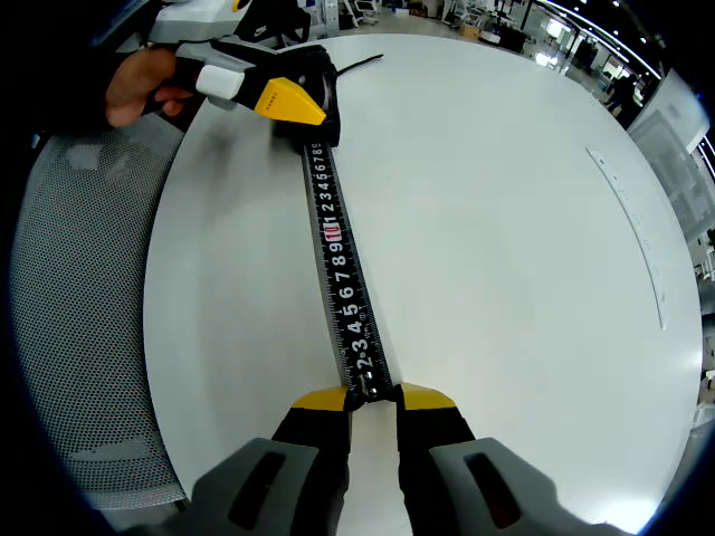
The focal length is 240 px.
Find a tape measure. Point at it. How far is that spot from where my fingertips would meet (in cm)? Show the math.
Where the fingertips would meet: at (373, 382), depth ~ 12.5 cm
Tape measure: at (363, 369), depth ~ 11.5 cm
Ahead = object depth - fingertip depth = 11.5 - 12.5 = -1.0 cm
Right of the fingertips ~ -0.5 cm
Down from the fingertips ~ -1.3 cm
Total distance = sqrt(ahead**2 + right**2 + down**2) = sqrt((-1.0)**2 + (-0.5)**2 + (-1.3)**2) = 1.7 cm
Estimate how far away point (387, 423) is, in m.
0.12
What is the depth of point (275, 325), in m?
0.14
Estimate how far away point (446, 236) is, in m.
0.16
